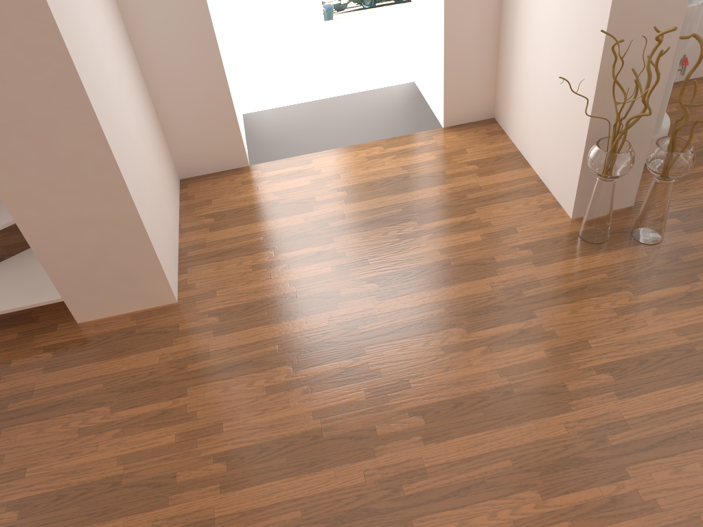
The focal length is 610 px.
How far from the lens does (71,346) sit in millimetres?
2929

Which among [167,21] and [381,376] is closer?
[381,376]

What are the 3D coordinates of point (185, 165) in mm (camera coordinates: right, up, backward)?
(-1045, 616, -3836)

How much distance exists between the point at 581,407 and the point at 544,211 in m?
1.24

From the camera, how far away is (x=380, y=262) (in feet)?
10.3

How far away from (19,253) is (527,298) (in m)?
2.60

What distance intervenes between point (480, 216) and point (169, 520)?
212 cm

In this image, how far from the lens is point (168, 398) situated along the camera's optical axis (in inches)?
104

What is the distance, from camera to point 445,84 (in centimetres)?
382

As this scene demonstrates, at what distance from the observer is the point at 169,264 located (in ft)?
10.1

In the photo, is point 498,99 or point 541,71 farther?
point 498,99

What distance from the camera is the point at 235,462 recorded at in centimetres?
239

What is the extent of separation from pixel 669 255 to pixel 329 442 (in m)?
1.89

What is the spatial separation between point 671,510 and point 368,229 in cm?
191

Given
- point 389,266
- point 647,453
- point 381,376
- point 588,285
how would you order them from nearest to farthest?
point 647,453, point 381,376, point 588,285, point 389,266

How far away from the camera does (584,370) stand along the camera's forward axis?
2.54 meters

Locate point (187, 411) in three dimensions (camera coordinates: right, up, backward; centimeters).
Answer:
(-70, -63, -259)

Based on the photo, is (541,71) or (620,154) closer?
(620,154)

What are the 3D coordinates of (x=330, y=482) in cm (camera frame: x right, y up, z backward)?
(-8, -82, -229)

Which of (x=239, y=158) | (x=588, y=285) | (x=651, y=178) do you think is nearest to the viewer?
(x=588, y=285)

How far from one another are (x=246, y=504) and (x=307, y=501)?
0.23 m

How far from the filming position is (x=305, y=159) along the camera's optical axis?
3.91 metres

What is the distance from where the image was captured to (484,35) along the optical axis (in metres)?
3.65
